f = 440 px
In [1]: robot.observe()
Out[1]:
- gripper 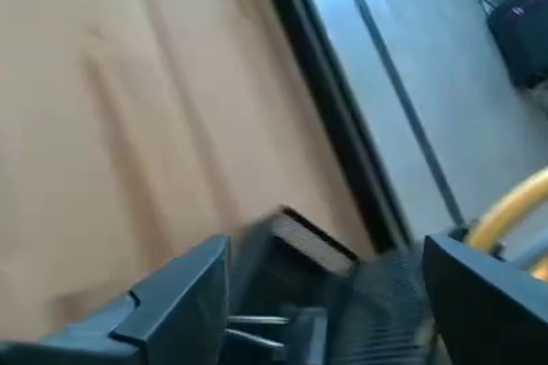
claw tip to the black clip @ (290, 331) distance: 11.5 cm
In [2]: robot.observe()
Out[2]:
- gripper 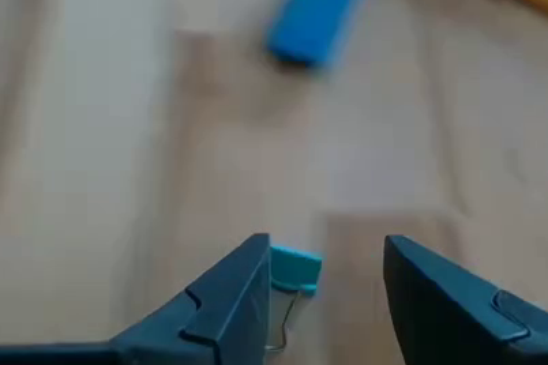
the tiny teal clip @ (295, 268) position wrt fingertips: left 1.0 cm, then down 0.5 cm, then forward 0.0 cm
